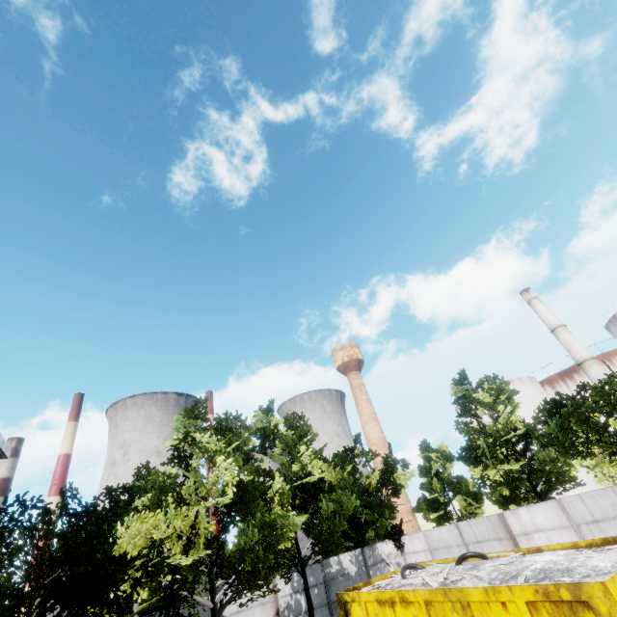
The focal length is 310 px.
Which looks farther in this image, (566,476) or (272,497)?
(566,476)

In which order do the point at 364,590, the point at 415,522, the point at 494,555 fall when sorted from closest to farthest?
the point at 494,555 < the point at 364,590 < the point at 415,522

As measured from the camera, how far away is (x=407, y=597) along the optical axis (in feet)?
34.0

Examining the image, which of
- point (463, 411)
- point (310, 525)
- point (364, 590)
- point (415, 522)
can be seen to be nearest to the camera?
point (364, 590)

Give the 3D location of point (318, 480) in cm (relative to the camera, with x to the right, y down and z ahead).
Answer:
(50, 855, 1533)

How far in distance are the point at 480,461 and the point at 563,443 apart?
4.00 meters

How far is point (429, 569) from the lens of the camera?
40.9ft

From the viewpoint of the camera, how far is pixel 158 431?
7494 cm

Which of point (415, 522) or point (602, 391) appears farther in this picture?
point (415, 522)

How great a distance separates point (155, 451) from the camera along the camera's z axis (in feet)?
236

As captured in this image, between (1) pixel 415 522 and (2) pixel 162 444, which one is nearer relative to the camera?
(1) pixel 415 522

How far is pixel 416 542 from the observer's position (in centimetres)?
1908

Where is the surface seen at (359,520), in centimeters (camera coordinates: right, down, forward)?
(320, 1339, 1952)

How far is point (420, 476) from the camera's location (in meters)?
23.1

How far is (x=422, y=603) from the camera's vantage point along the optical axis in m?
9.80

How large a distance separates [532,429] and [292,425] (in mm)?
12542

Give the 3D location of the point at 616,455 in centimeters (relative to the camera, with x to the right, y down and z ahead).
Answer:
(1412, 674, 1414)

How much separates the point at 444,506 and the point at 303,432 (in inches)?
487

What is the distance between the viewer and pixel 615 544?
31.4 ft

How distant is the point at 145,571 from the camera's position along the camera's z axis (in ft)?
28.4

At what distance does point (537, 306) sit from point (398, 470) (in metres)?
32.8

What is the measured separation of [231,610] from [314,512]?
264 inches

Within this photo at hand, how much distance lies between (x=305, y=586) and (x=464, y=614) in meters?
7.64
